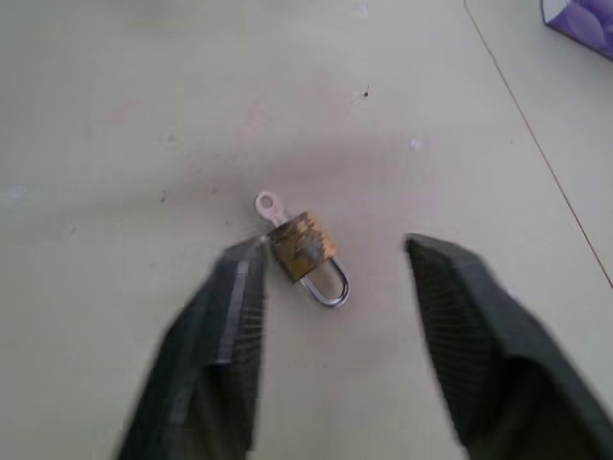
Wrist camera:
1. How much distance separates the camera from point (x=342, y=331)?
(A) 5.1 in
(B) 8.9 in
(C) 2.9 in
(A) 5.1 in
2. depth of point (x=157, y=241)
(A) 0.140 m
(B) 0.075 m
(A) 0.140 m
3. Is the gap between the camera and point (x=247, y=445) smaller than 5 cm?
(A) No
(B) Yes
(A) No
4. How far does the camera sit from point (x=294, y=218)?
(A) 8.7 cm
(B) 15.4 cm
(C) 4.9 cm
(B) 15.4 cm
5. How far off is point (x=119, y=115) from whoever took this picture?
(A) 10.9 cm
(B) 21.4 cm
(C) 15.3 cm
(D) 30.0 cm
(C) 15.3 cm
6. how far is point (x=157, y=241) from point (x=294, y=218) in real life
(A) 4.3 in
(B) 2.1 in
(B) 2.1 in
